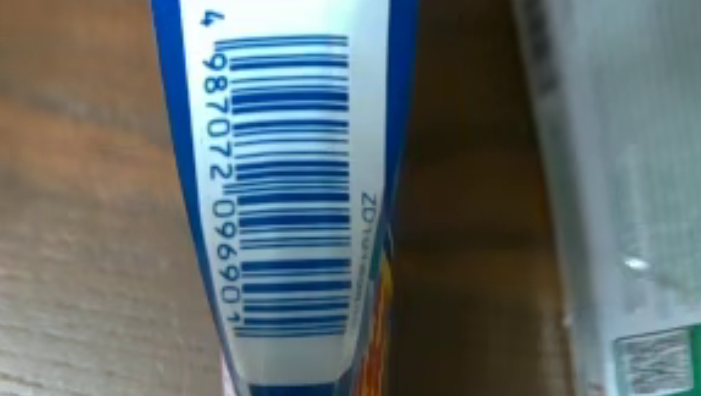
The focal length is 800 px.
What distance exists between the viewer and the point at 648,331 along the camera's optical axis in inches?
6.50

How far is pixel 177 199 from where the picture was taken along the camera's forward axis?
0.18 m

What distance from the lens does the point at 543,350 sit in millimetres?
193

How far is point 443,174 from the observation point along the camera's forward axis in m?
0.19

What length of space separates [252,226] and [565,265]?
0.12 meters

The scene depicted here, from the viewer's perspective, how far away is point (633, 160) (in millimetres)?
165

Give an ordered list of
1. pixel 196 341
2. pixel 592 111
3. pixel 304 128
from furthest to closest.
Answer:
pixel 196 341 > pixel 592 111 > pixel 304 128

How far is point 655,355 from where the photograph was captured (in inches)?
6.51

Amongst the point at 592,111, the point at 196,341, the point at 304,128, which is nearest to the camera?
the point at 304,128

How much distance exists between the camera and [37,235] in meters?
0.18

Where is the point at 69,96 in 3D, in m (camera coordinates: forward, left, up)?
(0.183, 0.065, 0.023)

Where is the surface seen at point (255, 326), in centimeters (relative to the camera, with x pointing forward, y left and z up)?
(8.0, 1.0, -1.3)

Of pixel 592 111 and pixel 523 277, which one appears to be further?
pixel 523 277

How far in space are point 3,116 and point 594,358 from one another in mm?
143

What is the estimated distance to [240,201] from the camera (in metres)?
0.08

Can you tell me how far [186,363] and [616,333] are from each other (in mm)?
97

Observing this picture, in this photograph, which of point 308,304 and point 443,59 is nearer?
point 308,304

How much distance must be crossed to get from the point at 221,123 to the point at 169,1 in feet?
0.04

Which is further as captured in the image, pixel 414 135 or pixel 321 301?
pixel 414 135

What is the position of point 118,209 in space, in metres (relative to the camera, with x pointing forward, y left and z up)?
(0.184, 0.055, -0.003)

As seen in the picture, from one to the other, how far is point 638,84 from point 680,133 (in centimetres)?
1.3

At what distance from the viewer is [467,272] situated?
19.1cm

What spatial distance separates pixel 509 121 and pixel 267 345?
0.12m
